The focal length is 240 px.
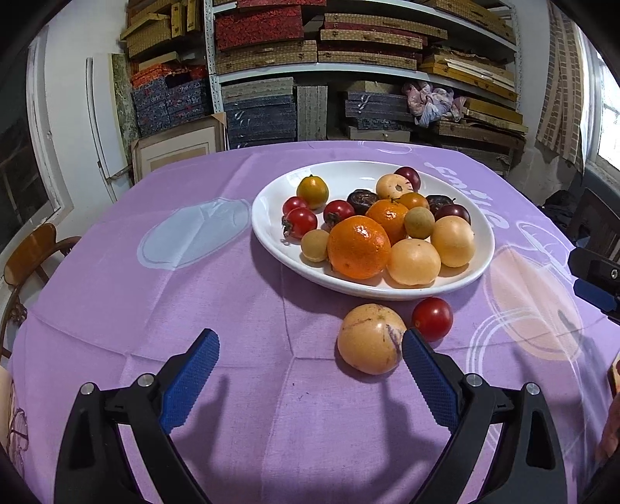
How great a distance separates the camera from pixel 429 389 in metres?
0.075

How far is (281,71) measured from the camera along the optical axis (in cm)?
92.0

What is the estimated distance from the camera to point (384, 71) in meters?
0.903

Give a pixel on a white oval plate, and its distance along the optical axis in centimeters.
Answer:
(271, 202), 25.8 centimeters

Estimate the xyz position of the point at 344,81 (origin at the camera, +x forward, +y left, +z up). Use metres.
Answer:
(1.050, -0.188, 1.037)

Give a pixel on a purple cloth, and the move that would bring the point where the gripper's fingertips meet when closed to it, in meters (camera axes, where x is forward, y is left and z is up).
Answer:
(194, 295), offset (0.066, 0.106, 0.007)

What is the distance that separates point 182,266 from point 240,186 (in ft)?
0.646

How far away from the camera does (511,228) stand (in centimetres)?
26.1

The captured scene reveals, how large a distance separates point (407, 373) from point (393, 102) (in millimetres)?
1361

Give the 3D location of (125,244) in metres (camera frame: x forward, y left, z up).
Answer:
(0.274, 0.276, 0.030)

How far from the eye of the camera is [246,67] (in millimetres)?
879

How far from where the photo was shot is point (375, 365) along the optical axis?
0.406 ft

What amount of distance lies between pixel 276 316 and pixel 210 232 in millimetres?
157

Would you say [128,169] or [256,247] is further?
[128,169]

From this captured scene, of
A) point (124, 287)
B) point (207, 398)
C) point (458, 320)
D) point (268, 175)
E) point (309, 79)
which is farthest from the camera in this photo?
point (309, 79)

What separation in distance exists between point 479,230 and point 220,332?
26.6 centimetres

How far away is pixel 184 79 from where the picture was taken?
100.9cm

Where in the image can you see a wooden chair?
[31,256]

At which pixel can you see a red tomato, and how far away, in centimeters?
(432, 319), 14.0 centimeters

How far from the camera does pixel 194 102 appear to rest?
1.030 m

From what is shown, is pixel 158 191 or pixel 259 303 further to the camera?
pixel 158 191
